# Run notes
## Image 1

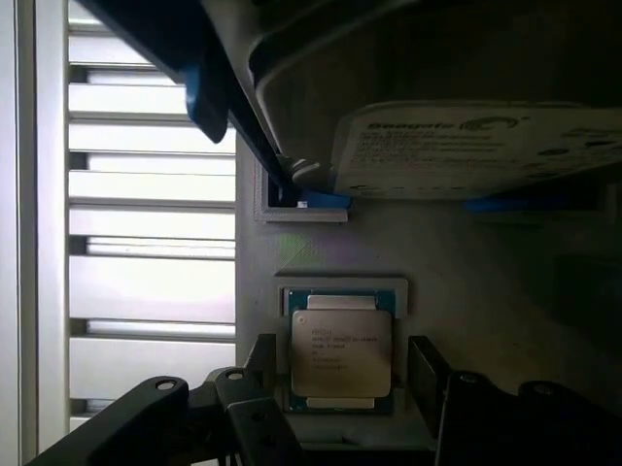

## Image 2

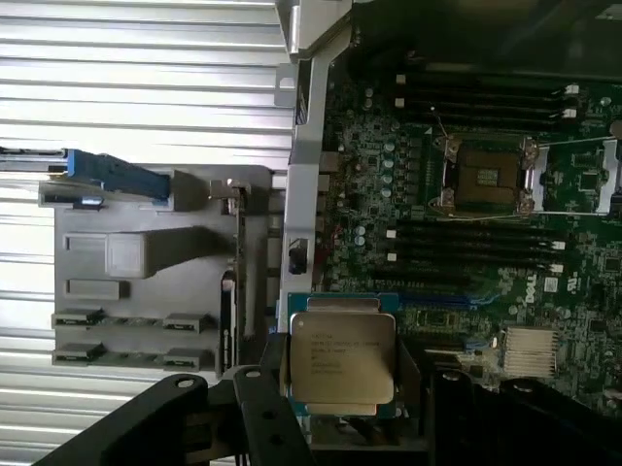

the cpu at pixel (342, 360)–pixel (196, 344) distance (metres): 0.277
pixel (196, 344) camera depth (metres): 0.377
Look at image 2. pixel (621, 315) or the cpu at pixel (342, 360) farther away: pixel (621, 315)
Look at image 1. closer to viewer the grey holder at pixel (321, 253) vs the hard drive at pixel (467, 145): hard drive
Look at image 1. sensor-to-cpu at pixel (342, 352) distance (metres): 0.159
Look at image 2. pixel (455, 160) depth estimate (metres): 0.348
